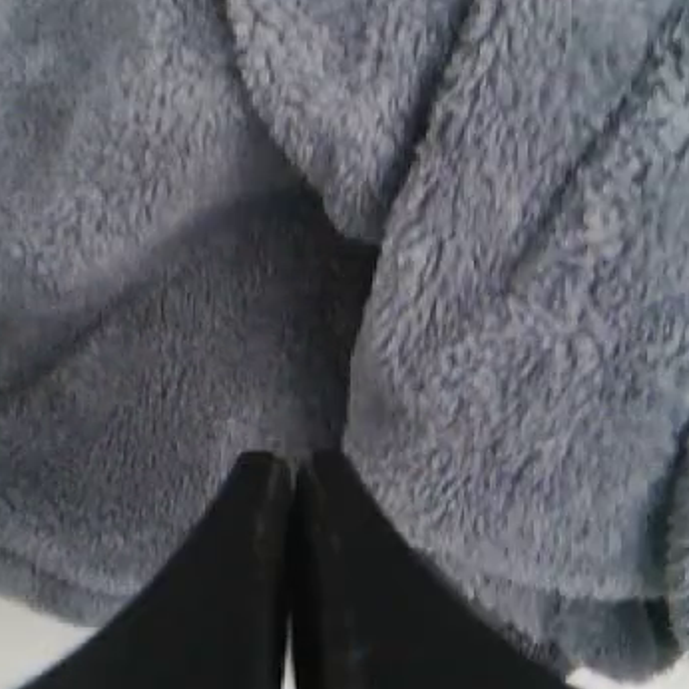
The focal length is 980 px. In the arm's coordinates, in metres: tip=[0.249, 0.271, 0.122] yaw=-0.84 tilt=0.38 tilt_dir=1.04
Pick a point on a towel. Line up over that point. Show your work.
Towel: at (441, 222)
Going straight down, the gripper lands at: (332, 454)
Gap right in the picture ≈ 0.020 m
Gap up in the picture ≈ 0.048 m
Picture right, in the arm's axes = (cos(yaw), sin(yaw)) = (cos(-0.84), sin(-0.84)) = (0.667, -0.745)
Picture up, in the arm's axes = (-sin(yaw), cos(yaw)) = (0.745, 0.667)
Move = gap right × picture right + gap up × picture up = 0.020 × (0.667, -0.745) + 0.048 × (0.745, 0.667) = (0.049, 0.017) m
New position = tip + move = (0.249, 0.271) + (0.049, 0.017) = (0.298, 0.288) m
Length of the move = √(0.049² + 0.017²) = 0.052 m
Lined up already (within 0.02 m)? 0.052 ≥ 0.02, so no
